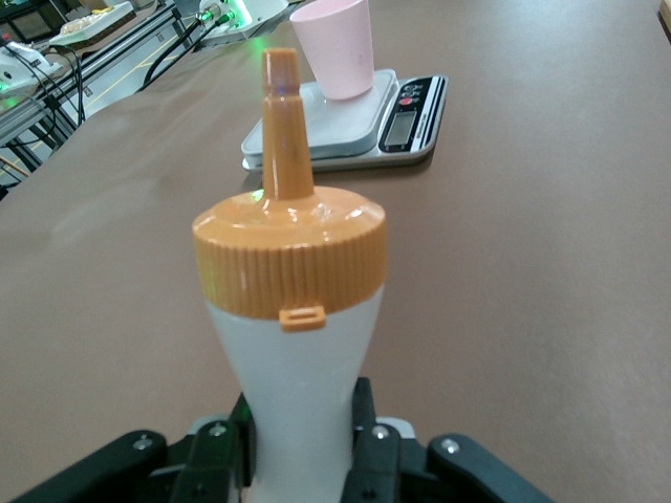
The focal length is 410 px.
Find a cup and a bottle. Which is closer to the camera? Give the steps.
Cup: pixel (331, 28), depth: about 36.3 cm
Bottle: pixel (291, 252), depth: about 8.8 cm
Depths: 8.8 < 36.3
Closer: bottle
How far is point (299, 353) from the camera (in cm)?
9.9
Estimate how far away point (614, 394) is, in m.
0.195
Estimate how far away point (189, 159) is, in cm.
52.4
